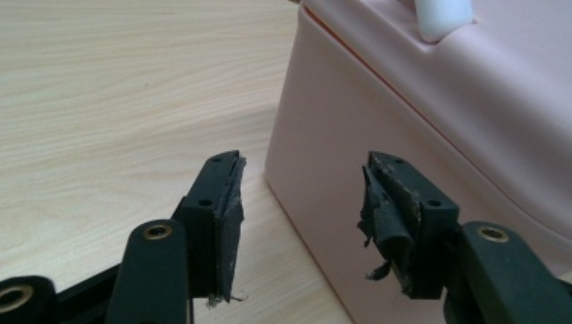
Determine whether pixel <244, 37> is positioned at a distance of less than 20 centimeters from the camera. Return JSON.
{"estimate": false}

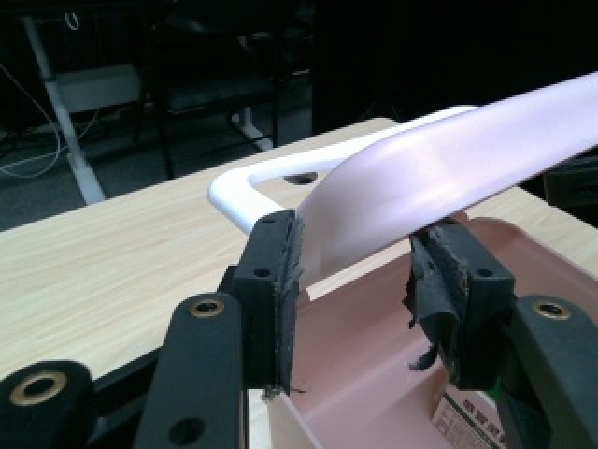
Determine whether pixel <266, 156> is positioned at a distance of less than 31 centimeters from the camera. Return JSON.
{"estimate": false}

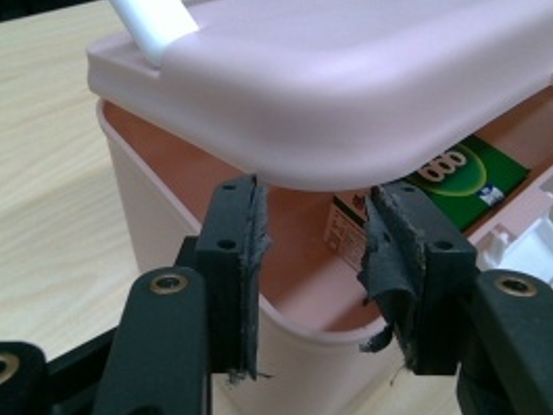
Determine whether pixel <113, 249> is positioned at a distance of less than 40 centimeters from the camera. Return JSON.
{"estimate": true}

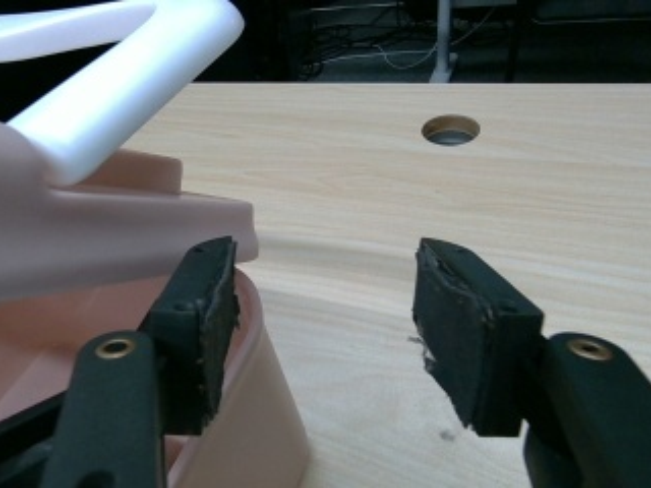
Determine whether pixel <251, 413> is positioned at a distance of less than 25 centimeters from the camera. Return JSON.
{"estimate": true}

